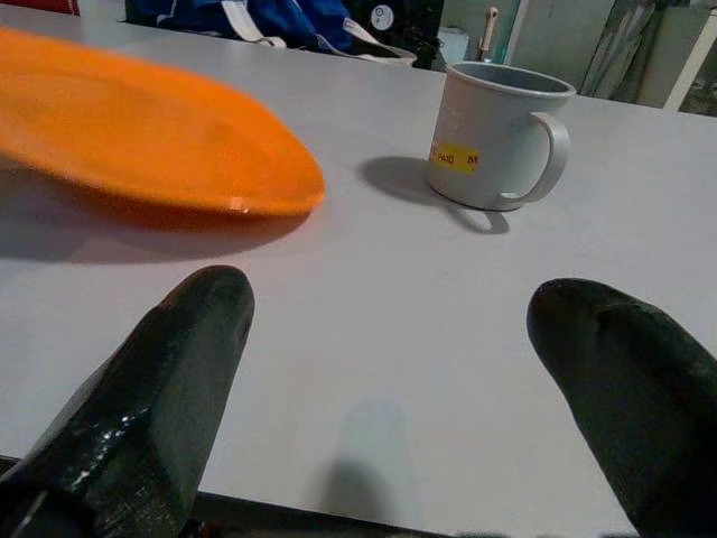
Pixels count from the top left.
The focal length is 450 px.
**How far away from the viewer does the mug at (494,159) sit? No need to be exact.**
Roughly 0.27 m.

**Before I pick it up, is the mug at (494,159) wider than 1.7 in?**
Yes.

